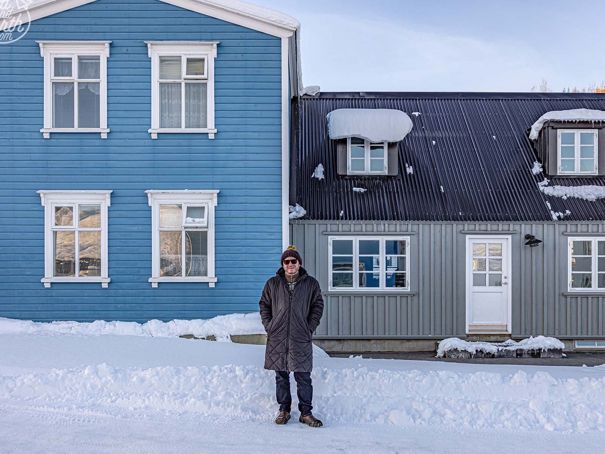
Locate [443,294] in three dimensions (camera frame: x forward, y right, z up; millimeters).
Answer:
(10256, 3041, -1448)

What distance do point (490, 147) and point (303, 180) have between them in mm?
4847

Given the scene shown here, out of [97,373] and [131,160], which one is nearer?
[97,373]

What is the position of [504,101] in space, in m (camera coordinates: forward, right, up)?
(13.28, 5.72, 3.55)

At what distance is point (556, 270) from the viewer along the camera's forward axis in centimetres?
1017

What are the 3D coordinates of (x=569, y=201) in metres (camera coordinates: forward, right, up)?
(10.52, 6.00, 0.57)

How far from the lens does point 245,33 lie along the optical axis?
9.38 meters

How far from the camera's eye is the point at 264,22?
925 cm

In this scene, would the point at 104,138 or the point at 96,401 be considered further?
the point at 104,138

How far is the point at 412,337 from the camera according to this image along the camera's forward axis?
10266mm

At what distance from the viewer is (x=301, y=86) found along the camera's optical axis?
14565 mm

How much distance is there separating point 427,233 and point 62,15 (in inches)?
335

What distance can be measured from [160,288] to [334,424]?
545cm

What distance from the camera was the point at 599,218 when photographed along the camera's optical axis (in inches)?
397

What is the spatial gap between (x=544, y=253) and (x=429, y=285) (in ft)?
8.53

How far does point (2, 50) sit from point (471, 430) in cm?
1035

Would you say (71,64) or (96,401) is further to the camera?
(71,64)

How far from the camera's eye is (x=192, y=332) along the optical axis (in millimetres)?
9210

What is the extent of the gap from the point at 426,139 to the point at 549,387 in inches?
307

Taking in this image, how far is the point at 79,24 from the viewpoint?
950 centimetres

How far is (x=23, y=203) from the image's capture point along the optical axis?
9.52 m
